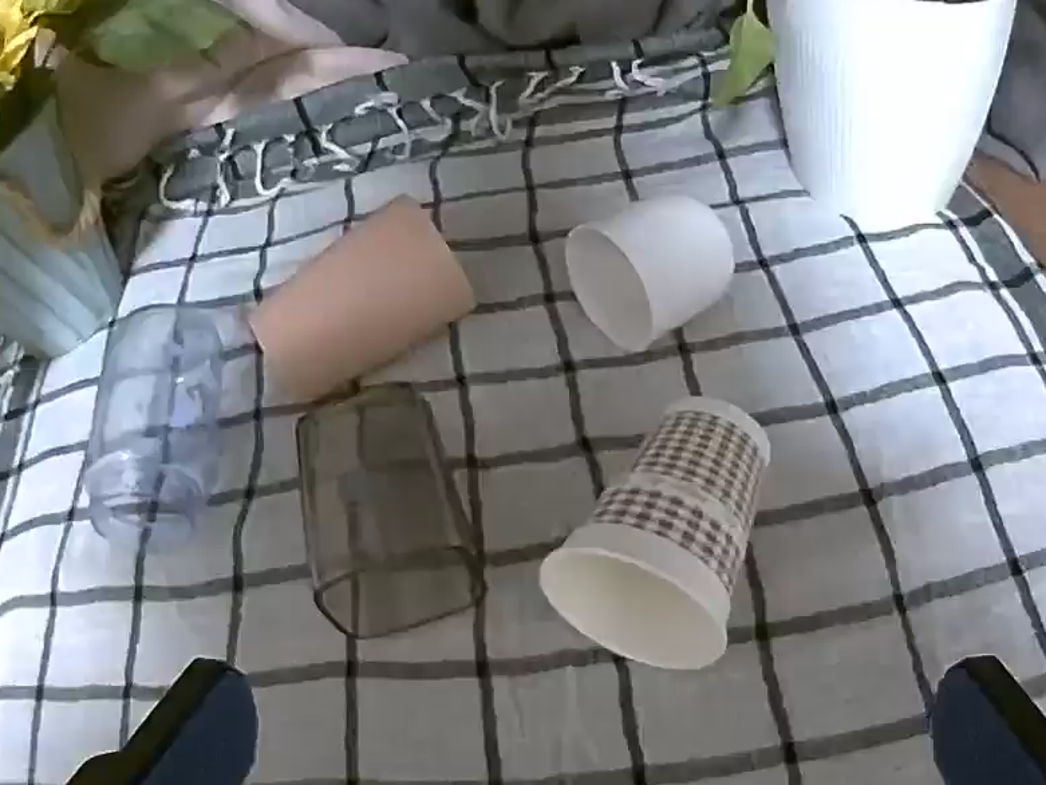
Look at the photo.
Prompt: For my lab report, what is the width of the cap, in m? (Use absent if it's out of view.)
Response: absent

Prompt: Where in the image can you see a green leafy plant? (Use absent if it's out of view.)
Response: x=889, y=98

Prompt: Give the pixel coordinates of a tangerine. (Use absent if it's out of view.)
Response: absent

